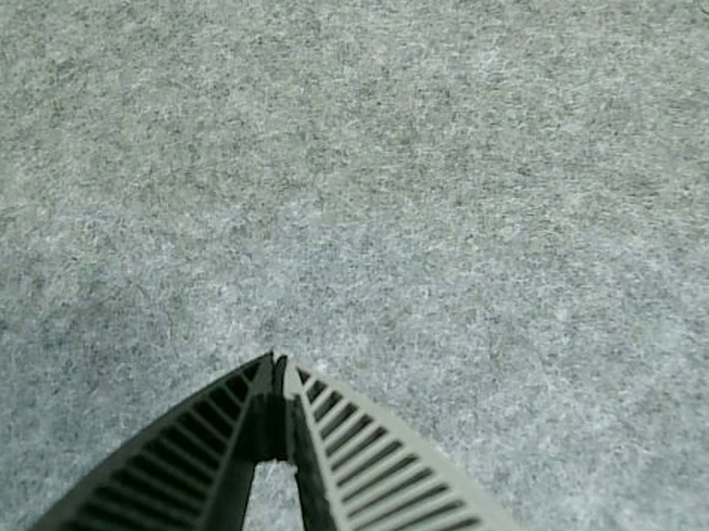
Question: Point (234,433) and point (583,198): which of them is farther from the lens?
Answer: Point (583,198)

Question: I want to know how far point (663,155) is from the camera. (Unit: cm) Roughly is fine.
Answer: Approx. 23cm

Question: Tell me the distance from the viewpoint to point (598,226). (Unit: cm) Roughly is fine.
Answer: Approx. 21cm

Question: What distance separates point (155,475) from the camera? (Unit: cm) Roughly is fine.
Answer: Approx. 9cm

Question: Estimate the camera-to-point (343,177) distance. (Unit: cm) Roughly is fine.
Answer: Approx. 21cm

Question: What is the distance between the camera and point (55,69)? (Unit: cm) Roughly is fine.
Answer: Approx. 21cm

